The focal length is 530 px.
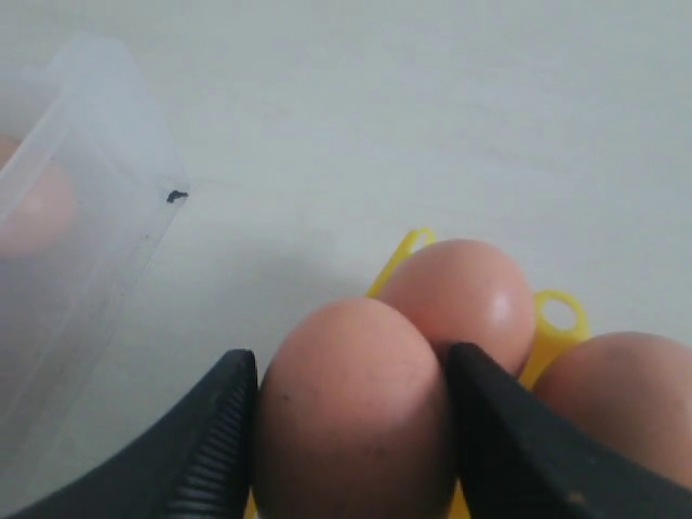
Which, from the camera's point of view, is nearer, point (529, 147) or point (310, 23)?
point (529, 147)

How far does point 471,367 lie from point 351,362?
0.080ft

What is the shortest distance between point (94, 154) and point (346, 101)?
123 millimetres

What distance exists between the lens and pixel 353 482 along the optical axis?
8.6 cm

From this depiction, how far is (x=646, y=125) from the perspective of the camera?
0.817 ft

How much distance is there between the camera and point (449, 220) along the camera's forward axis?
0.727 feet

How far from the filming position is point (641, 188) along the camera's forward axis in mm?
231

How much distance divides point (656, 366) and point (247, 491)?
3.48 inches

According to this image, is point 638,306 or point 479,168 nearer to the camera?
point 638,306

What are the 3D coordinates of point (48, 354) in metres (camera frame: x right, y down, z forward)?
(-0.097, 0.038, 0.177)

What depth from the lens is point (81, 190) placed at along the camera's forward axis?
170mm

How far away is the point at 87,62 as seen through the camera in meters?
0.159

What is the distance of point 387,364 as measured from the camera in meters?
0.096

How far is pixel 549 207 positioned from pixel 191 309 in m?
0.151

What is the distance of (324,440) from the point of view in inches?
3.51

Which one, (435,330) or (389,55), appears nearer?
(435,330)

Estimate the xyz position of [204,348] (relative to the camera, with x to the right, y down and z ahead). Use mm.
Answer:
(-50, 40, 192)

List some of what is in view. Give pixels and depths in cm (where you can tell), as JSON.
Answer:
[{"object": "smooth brown egg", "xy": [351, 378], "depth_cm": 9.4}, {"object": "yellow tray", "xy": [557, 325]}]
